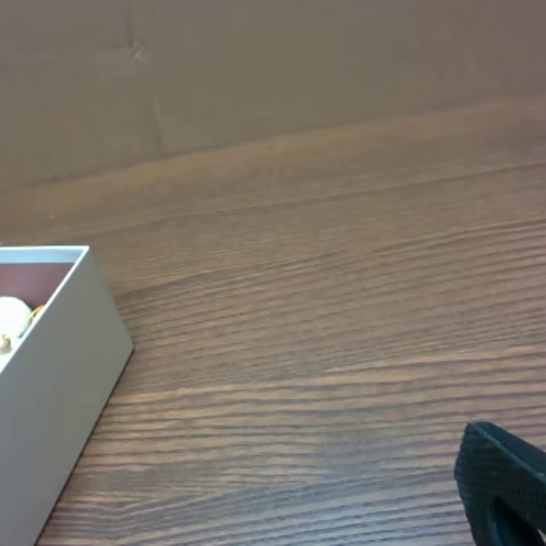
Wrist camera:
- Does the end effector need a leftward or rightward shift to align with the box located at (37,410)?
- The answer is left.
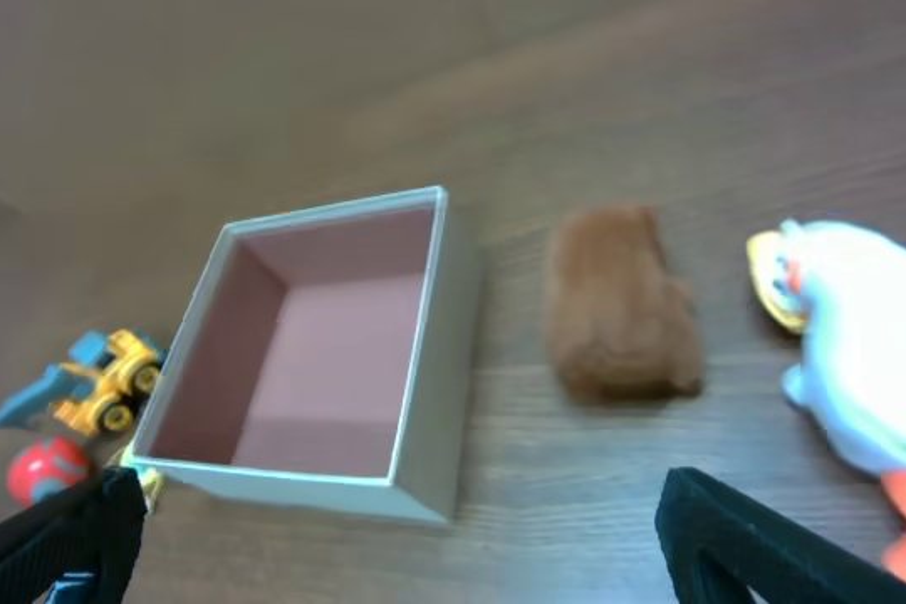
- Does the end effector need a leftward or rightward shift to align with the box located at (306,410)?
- The answer is left.
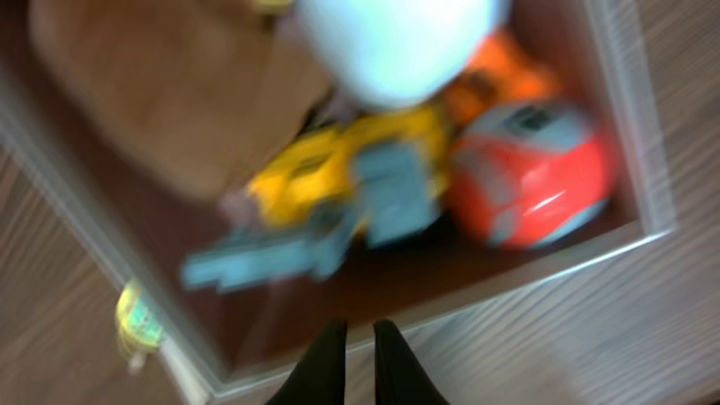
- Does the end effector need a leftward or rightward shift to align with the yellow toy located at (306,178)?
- The answer is left.
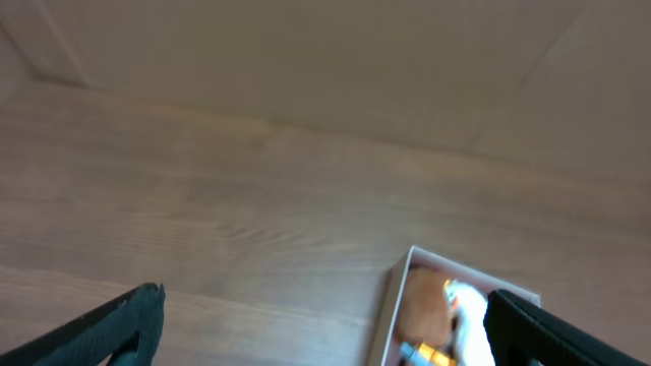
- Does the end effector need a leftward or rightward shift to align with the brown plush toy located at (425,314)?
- The answer is right.
